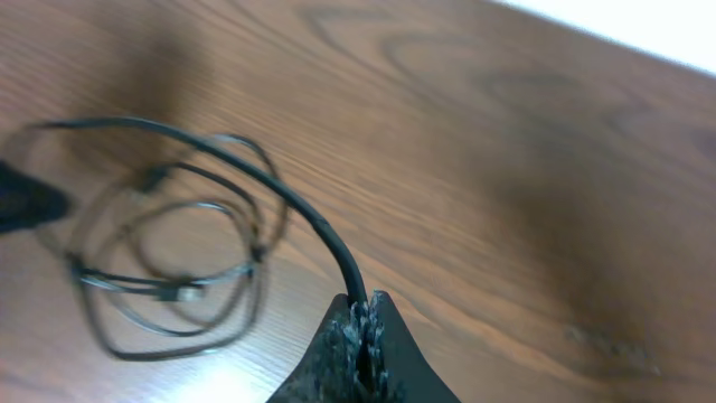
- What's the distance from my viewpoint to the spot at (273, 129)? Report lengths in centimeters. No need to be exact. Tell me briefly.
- Looking through the camera, the spot at (273, 129) is about 36cm away.
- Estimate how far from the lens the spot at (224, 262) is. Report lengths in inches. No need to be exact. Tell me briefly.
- The camera is separated from the spot at (224, 262) by 13in.
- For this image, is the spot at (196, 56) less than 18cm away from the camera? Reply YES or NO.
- NO
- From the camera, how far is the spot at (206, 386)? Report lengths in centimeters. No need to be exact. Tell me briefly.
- Seen from the camera, the spot at (206, 386) lies at a depth of 30cm.
